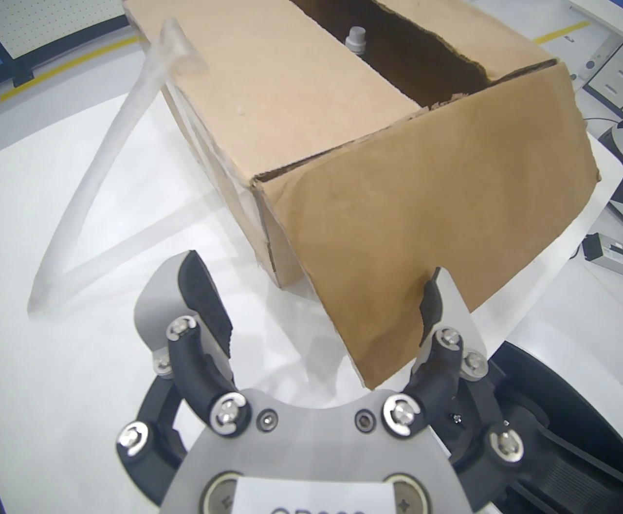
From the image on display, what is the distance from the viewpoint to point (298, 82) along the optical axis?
5.17 inches

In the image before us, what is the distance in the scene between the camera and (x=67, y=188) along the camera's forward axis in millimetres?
275

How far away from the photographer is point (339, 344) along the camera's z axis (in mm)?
227

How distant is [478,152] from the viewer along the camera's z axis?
0.435 feet

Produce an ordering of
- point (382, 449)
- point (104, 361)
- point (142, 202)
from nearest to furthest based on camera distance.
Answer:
point (382, 449), point (104, 361), point (142, 202)

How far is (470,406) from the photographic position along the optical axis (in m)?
0.07

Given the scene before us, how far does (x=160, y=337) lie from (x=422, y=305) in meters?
0.12

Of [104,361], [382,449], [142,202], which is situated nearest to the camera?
[382,449]

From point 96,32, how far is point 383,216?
2514 millimetres

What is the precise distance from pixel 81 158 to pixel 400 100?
40.6 centimetres

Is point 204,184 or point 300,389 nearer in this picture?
point 300,389

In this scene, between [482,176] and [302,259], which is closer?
[302,259]

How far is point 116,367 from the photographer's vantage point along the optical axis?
20.4 centimetres

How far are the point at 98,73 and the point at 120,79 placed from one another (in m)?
0.18

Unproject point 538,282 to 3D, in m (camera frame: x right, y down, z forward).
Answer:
(0.275, 0.031, 0.271)

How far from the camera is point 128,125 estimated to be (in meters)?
0.14

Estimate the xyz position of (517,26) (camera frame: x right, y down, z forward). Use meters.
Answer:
(2.199, -2.530, 2.159)

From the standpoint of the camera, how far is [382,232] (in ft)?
0.39

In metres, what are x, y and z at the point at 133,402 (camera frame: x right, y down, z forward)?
(-0.161, 0.128, 0.194)

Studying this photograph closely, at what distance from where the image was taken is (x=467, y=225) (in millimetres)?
138

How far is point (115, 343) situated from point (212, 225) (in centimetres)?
15.1

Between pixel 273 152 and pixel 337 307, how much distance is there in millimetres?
81

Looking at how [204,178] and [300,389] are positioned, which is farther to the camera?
[204,178]
